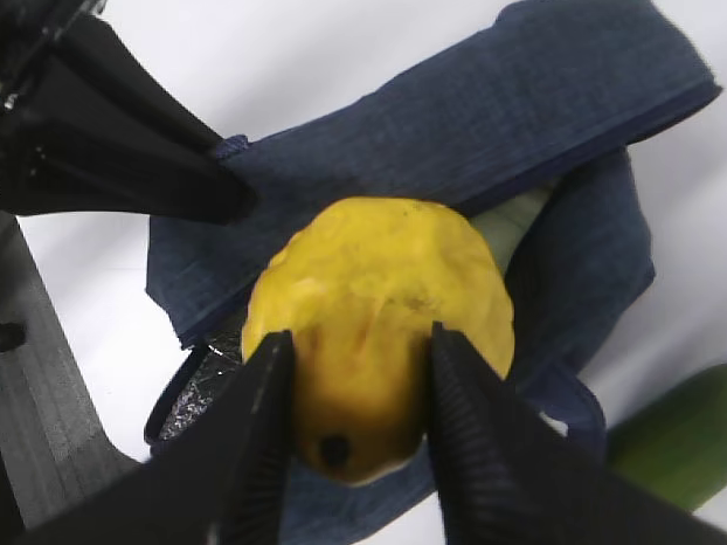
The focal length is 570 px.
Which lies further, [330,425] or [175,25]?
[175,25]

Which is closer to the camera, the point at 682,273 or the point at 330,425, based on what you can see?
the point at 330,425

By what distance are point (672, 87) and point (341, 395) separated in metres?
0.137

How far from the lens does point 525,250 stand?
0.202 m

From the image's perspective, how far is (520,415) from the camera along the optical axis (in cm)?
8.6

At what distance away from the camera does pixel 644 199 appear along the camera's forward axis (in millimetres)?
348

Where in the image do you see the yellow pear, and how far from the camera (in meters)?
(383,310), 0.119 meters

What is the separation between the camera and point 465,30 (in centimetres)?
43.0

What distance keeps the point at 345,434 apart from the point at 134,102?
151 millimetres

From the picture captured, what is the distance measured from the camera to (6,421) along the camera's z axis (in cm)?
165.3

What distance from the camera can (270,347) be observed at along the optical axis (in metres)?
0.108

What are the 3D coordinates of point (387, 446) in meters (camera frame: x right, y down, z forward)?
(0.004, 0.032, 0.108)

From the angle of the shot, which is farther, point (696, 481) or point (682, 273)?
point (682, 273)

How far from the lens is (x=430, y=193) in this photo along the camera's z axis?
0.183m

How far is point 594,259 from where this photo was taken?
7.21 inches

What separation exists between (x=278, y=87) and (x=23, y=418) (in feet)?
5.103

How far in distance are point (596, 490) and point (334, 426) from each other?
0.051 m

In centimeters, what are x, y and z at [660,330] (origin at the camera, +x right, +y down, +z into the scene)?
(16.6, 3.2, 32.2)
